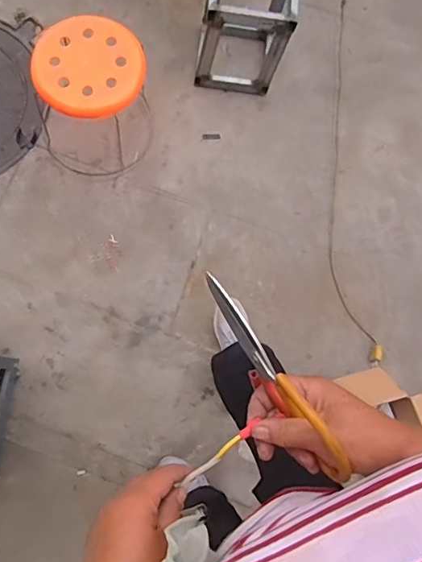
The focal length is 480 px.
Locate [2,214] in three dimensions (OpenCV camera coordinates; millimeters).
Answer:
(-629, -199, 1386)

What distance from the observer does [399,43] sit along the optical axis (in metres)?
1.699

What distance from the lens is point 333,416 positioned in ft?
1.349

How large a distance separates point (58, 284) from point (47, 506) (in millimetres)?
601

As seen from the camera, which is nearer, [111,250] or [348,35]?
[111,250]

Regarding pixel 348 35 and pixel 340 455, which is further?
pixel 348 35

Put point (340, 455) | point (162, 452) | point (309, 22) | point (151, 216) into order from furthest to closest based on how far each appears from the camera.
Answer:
point (309, 22)
point (151, 216)
point (162, 452)
point (340, 455)

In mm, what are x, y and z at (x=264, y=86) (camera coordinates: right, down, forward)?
(162, -609, 1525)

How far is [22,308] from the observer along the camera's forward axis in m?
1.316

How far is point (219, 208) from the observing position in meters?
1.448

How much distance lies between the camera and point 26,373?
4.260ft

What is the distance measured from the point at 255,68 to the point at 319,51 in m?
0.212

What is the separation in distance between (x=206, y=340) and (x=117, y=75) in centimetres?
74.1

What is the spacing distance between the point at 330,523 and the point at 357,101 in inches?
63.69

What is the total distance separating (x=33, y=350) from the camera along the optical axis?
4.296 ft

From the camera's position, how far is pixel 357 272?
1.508 m

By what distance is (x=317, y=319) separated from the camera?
1.446 m

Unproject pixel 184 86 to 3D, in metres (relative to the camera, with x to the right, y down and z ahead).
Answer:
(-0.092, -0.631, 1.552)

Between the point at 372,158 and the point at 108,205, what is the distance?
85.9 centimetres

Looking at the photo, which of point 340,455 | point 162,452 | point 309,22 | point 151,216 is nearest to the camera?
point 340,455

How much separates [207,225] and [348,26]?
87.6 cm

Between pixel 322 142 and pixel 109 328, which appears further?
pixel 322 142

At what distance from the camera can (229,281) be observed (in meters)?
1.442
